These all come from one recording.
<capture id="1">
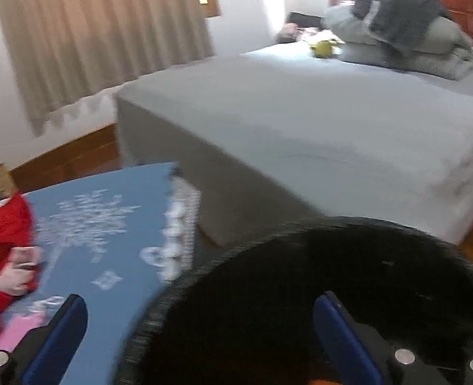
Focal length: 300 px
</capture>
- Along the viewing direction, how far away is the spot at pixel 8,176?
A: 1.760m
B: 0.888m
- A
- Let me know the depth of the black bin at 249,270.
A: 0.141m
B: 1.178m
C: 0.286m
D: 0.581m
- C
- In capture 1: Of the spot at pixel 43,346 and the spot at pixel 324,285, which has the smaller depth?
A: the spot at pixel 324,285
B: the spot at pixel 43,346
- B
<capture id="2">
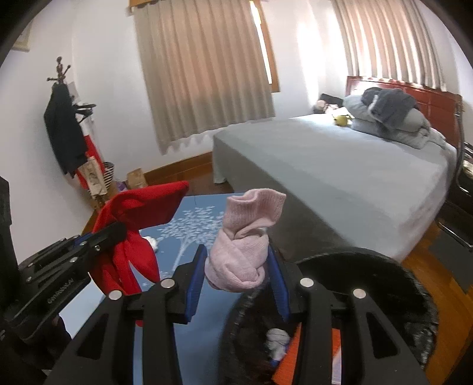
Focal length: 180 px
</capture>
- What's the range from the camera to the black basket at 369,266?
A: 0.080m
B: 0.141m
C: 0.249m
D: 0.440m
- C
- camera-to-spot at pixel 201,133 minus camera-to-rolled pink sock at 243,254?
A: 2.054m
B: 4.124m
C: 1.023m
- A
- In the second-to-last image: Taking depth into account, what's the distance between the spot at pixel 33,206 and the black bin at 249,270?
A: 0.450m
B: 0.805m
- A
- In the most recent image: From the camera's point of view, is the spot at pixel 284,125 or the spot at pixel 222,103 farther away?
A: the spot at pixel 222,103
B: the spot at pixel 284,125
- A
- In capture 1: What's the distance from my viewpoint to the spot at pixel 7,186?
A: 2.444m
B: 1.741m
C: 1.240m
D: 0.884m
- B
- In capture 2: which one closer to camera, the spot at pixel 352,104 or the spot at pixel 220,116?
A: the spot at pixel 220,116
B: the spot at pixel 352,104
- B
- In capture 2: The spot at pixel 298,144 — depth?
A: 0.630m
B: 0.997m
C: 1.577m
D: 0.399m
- B
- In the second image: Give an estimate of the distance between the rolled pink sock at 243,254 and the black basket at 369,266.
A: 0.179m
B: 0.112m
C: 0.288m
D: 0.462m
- C
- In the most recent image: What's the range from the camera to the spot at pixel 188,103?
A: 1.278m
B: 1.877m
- B
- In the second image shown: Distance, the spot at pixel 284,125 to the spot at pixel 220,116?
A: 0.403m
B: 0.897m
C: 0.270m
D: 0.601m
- B
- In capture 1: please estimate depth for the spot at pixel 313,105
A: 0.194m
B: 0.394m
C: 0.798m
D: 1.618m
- C
